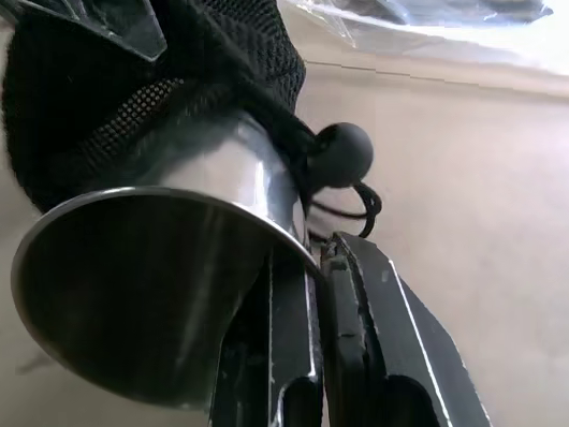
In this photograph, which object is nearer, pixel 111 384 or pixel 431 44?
pixel 111 384

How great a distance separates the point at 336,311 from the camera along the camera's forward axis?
68mm

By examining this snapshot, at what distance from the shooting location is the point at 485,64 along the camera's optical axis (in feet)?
0.716

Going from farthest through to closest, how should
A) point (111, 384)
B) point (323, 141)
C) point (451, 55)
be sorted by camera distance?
point (451, 55) > point (323, 141) > point (111, 384)

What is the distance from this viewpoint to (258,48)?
0.130 meters

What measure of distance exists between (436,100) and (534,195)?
0.075 meters

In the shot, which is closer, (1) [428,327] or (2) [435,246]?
(1) [428,327]

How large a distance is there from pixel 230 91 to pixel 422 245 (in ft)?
0.237

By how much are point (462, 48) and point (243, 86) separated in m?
0.175

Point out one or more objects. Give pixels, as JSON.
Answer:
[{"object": "cord bead", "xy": [343, 153]}, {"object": "metal cup", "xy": [145, 290]}]

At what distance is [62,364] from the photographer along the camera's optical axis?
7.8 cm

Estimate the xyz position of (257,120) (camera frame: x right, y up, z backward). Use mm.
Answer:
(-7, 23, -105)

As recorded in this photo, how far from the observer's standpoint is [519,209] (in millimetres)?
135

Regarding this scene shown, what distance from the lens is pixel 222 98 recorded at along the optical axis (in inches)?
4.02

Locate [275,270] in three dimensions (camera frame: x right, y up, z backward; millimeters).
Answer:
(-2, -10, -74)

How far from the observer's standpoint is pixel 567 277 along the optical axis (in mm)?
116

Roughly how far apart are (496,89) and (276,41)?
0.383ft

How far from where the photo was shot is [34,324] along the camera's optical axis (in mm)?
74
